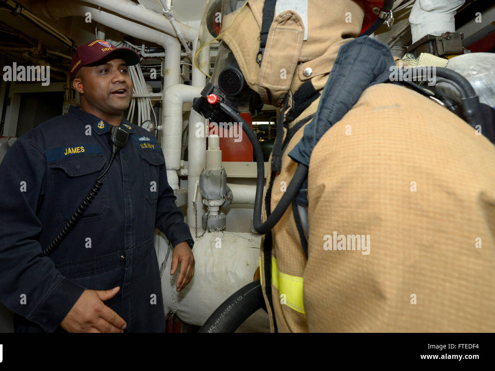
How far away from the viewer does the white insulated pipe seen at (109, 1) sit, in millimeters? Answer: 1290
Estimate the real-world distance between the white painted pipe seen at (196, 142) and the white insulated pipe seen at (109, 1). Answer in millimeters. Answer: 753
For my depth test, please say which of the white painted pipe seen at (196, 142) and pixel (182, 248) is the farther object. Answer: white painted pipe seen at (196, 142)
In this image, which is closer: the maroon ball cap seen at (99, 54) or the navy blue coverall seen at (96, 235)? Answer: navy blue coverall
